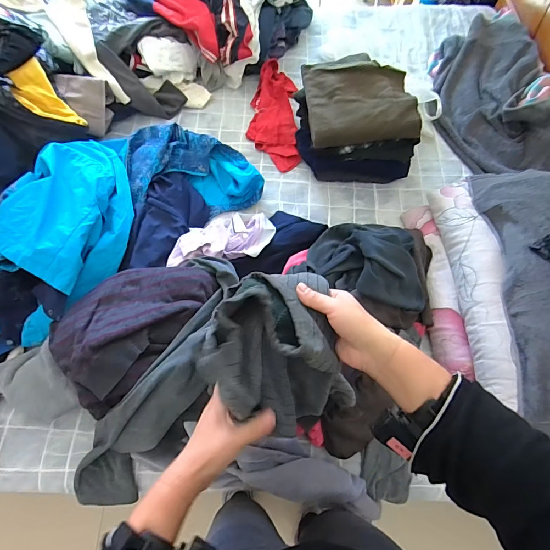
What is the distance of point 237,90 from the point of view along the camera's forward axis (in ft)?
3.913

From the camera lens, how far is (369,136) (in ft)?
3.109

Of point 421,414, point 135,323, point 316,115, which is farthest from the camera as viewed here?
point 316,115

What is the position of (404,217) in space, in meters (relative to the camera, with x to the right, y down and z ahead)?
(0.377, -0.167, 1.040)

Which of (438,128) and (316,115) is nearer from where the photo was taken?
(316,115)

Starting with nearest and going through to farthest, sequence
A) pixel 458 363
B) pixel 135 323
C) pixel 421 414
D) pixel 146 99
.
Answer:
pixel 421 414, pixel 135 323, pixel 458 363, pixel 146 99

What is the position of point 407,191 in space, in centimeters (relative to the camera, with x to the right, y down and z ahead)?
(41.4, -26.1, 111.5)

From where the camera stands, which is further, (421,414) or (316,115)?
(316,115)

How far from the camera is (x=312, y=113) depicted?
3.157ft

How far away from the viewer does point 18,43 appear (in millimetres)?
831

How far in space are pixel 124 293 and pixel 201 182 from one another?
424 millimetres

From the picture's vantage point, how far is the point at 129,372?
67.7 centimetres

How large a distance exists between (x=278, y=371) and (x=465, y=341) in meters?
0.602

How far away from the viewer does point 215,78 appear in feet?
3.796

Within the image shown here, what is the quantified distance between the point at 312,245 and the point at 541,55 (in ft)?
3.627

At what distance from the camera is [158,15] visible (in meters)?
1.040

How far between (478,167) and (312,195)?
0.560 meters

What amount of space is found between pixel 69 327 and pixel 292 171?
73.5 centimetres

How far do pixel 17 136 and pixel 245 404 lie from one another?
85.9cm

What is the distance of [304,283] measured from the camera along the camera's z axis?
0.410 m

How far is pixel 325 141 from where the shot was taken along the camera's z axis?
3.108ft

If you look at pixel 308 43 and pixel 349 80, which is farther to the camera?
pixel 308 43

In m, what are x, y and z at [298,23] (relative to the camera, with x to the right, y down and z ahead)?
(0.085, -0.893, 1.270)
